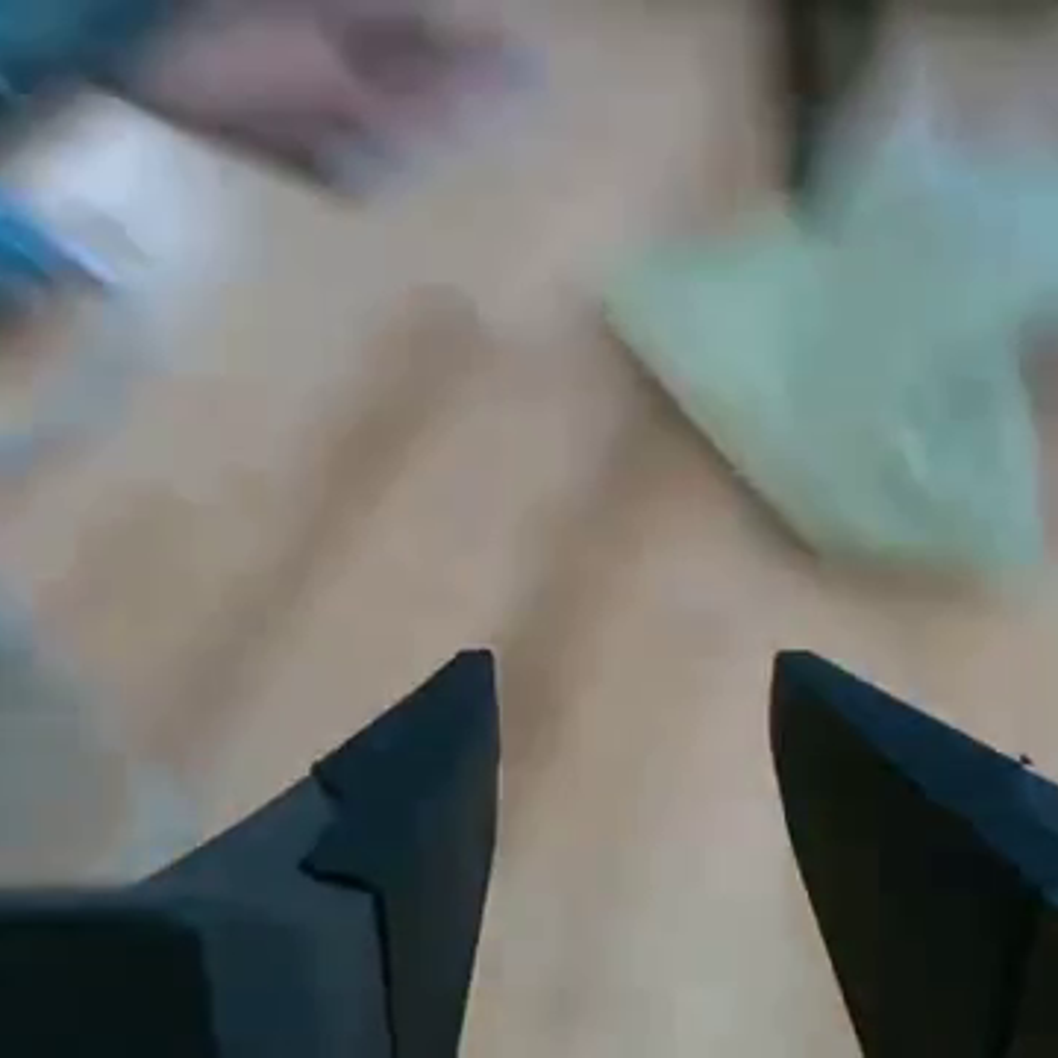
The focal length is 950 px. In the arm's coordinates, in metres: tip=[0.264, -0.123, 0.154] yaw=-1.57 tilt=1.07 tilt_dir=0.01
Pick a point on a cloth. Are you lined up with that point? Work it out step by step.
Cloth: at (874, 354)
Going straight down, the gripper lands: below the picture
Error right in the picture ~ 0.114 m
Error up in the picture ~ 0.253 m
Picture right, in the arm's axes = (cos(yaw), sin(yaw)) = (cos(-1.57), sin(-1.57)) = (0.001, -1.000)
Picture up, in the arm's axes = (-sin(yaw), cos(yaw)) = (1.000, 0.001)
Move = error right * picture right + error up * picture up = 0.114 * (0.001, -1.000) + 0.253 * (1.000, 0.001) = (0.253, -0.114) m
New position = tip + move = (0.264, -0.123) + (0.253, -0.114) = (0.517, -0.237) m
Distance to move = sqrt(0.253**2 + (-0.114)**2) = 0.277 m
Lined up (within 0.02 m)? 0.277 >= 0.02, so no
